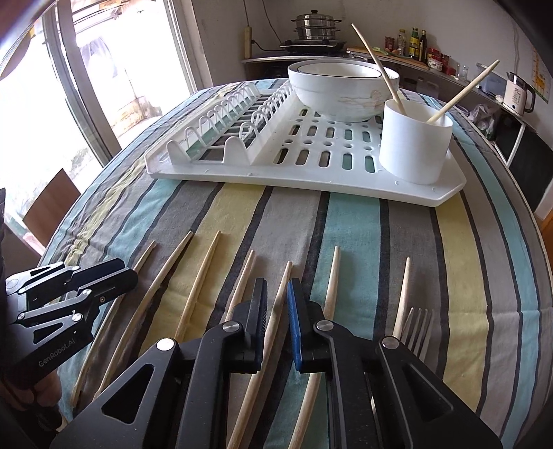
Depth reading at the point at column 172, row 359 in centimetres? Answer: 5.9
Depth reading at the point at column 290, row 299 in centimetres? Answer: 10.3
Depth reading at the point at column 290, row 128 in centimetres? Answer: 25.1
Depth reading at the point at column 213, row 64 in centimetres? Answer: 86.4
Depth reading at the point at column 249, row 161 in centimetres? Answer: 20.1
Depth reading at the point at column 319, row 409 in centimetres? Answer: 8.5
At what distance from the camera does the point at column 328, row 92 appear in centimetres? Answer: 19.8
